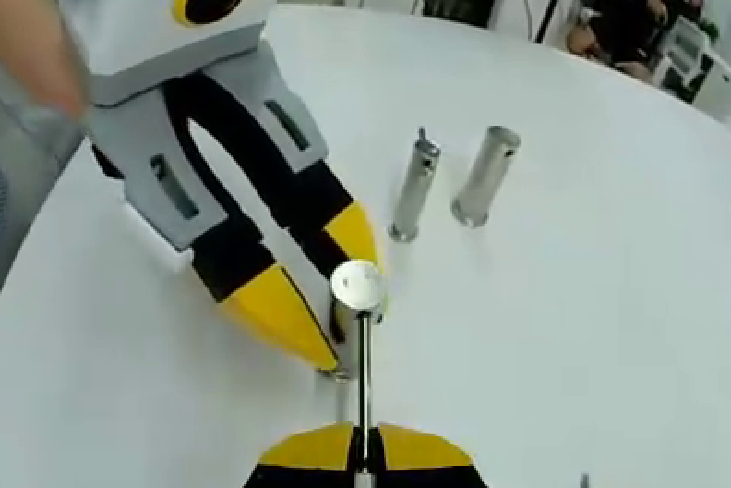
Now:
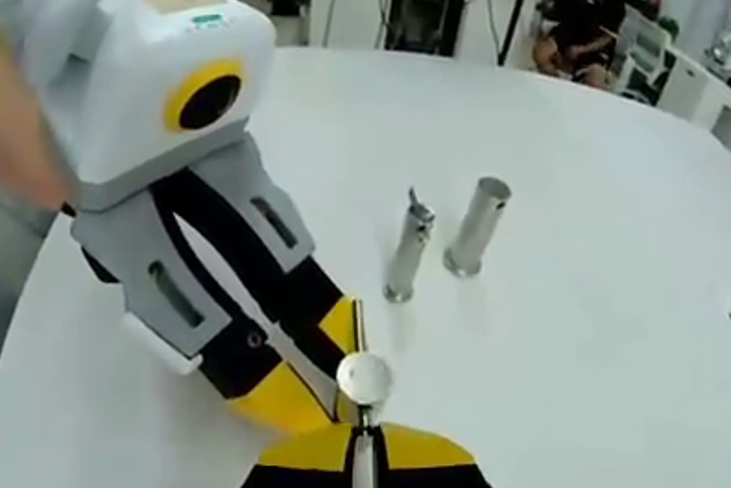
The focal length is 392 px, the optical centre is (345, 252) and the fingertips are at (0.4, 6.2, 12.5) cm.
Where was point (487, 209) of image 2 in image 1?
[495, 157]
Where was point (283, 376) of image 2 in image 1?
[276, 280]
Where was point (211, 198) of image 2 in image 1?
[222, 98]
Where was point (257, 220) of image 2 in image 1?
[269, 122]
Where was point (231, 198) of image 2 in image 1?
[243, 99]
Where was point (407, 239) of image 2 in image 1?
[413, 175]
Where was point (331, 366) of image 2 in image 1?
[328, 271]
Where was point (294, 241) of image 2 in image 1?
[306, 144]
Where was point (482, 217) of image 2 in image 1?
[491, 164]
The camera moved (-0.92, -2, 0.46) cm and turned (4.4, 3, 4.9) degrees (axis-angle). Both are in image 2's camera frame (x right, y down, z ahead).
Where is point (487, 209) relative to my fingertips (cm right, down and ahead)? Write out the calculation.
In image 1: (495, 157)
Lens distortion: too large to triangulate
Estimated depth: about 20.1 cm
Right of the camera: about 7.7 cm
Down from the camera: about -2.3 cm
Offset = (right, down, depth) - fingertips = (7.7, -2.3, 20.1) - (0.4, 6.2, 12.5) = (7.3, -8.5, 7.6) cm
If I closed now, would that point be between the fingertips? no
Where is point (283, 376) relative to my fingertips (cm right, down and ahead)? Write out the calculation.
In image 1: (276, 280)
Lens distortion: small
With the camera's turn undone = (276, 280) rotated by (-4.4, -3, -4.9) degrees = (258, 318)
Disparity in y = 318 - 376 = -58 px
Pixels from centre = 318 - 252 = 66 px
Depth = (focal length * move down - pixels from centre * move ahead) / disparity = (392 * (-2) - 66 * 0.46) / (-58) = (-784 - 30.36) / (-58) = -814.36 / (-58) = 14.0 cm
Right of the camera: about -2.3 cm
Down from the camera: about 4.6 cm
Offset = (right, down, depth) - fingertips = (-2.3, 4.6, 14.0) - (0.4, 6.2, 12.5) = (-2.7, -1.6, 1.5) cm
If I closed now, would that point be between the fingertips? maybe
